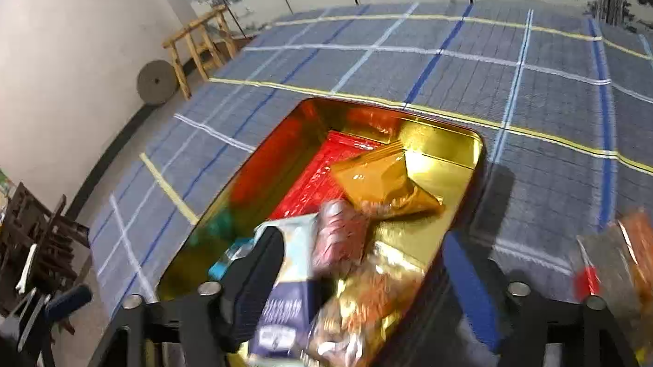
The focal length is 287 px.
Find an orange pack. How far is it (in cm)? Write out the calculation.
Pixel: (384, 182)
Endpoints: (356, 209), (408, 173)
Apparent size = sqrt((408 - 356)^2 + (209 - 173)^2) = 63 px
Real size ≈ 4.5 cm
Depth = focal length * real size / apparent size = 287 * 4.5 / 63 = 20.5 cm
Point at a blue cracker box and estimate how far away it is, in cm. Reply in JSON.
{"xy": [287, 300], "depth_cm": 17.2}
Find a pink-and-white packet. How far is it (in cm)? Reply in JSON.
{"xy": [336, 236], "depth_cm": 18.4}
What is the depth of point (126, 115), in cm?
219.1
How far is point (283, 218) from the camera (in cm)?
22.8
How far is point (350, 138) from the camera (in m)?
0.267
